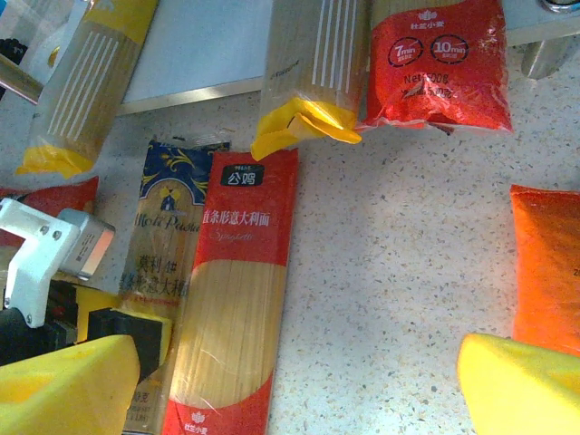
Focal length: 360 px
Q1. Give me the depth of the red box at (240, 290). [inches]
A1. 10.9

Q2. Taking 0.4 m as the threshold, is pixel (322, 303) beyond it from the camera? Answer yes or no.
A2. No.

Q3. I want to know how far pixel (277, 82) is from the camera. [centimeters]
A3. 23.7

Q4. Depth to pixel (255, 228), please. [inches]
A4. 11.3

